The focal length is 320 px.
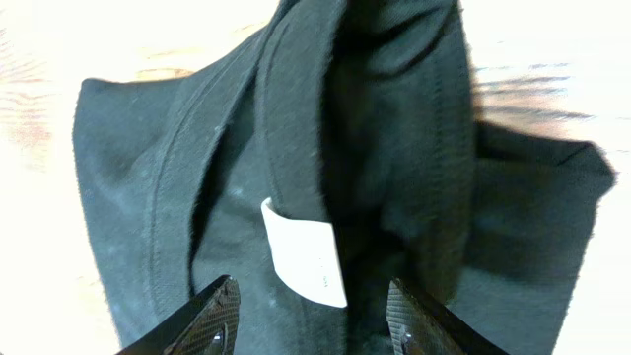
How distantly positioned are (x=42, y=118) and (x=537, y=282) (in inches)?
13.99

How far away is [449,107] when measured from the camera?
113 mm

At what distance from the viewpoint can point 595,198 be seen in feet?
0.331

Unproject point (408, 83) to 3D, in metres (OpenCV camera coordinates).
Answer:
(0.035, -0.034, 0.117)

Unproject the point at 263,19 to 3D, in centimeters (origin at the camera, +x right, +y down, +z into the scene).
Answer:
(-2.2, -7.1, 14.4)

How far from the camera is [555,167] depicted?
0.107 metres

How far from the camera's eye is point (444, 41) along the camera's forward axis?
110 millimetres

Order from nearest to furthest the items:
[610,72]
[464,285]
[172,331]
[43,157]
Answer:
1. [172,331]
2. [610,72]
3. [464,285]
4. [43,157]

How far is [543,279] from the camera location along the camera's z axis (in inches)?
4.47

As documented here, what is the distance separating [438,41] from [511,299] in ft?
0.321

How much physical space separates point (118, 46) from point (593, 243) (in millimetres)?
255

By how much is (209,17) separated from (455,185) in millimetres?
139

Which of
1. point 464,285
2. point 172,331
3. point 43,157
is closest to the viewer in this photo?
point 172,331

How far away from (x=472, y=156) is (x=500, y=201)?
19 millimetres

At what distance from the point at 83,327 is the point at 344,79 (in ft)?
1.322

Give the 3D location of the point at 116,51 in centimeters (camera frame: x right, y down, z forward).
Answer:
(-12.3, -7.8, 19.8)

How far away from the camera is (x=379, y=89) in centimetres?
12.0

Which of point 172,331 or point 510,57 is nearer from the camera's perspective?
point 172,331

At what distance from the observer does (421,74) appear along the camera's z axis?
115 mm

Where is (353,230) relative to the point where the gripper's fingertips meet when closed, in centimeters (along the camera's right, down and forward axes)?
(1.7, -1.2, 3.8)

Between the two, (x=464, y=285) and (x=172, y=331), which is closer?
(x=172, y=331)

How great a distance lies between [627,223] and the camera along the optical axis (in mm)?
101

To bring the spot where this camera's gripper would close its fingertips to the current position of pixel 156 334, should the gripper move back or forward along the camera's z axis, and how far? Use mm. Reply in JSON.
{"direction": "back", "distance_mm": 35}

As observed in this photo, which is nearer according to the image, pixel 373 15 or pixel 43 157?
pixel 373 15

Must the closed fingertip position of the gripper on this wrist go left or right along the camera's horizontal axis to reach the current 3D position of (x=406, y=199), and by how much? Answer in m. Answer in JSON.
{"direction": "right", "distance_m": 0.037}

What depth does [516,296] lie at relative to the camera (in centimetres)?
11.8

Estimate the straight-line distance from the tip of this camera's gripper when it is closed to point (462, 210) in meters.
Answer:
0.064
